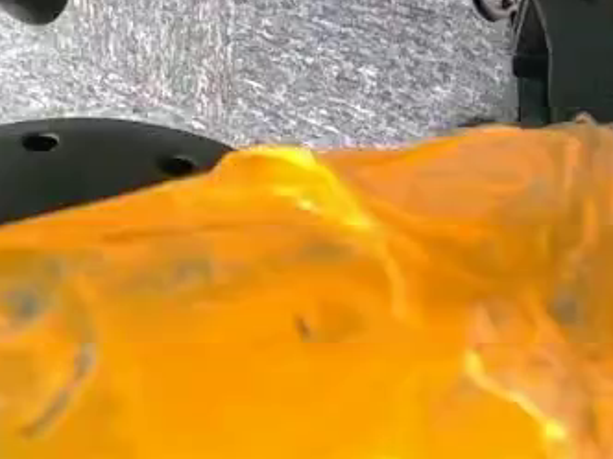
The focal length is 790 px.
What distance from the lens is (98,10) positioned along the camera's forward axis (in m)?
0.940

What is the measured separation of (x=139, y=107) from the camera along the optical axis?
3.200 feet

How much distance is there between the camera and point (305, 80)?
80.8 centimetres

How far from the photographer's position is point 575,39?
0.406 meters

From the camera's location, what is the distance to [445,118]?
730 millimetres

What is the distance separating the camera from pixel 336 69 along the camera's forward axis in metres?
0.778

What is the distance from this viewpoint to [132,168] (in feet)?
0.539

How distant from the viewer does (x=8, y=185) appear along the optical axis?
15.3cm

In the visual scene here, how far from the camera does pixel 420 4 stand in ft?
2.265
